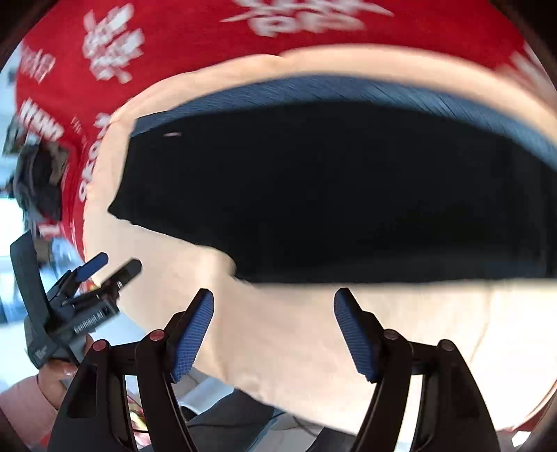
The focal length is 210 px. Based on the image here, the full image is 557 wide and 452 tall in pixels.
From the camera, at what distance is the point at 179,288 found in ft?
0.886

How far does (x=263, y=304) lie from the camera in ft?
0.689

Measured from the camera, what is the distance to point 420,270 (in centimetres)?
13.7

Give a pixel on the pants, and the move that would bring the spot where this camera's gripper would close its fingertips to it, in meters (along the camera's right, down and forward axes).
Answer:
(348, 188), offset (0.061, -0.077, 0.038)

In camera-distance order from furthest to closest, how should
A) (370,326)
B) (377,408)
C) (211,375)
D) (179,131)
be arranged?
(211,375) > (179,131) > (370,326) > (377,408)

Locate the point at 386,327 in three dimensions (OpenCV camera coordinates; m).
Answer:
(0.096, 0.077, 0.153)

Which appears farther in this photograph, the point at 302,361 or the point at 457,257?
the point at 302,361

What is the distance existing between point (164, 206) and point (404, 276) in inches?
10.92

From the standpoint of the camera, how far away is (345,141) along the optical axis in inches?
6.67

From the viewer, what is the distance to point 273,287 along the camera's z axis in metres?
0.204

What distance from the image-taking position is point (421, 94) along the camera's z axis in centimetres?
12.8

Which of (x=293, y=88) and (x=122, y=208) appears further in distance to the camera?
(x=122, y=208)

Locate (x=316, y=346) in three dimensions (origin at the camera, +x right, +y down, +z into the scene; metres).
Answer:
(0.041, 0.104, 0.181)

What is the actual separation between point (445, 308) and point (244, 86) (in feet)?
1.000

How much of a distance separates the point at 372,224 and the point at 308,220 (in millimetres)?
53

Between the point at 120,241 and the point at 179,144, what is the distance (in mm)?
222

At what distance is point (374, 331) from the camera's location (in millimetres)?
75

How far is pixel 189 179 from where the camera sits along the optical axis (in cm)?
23.8
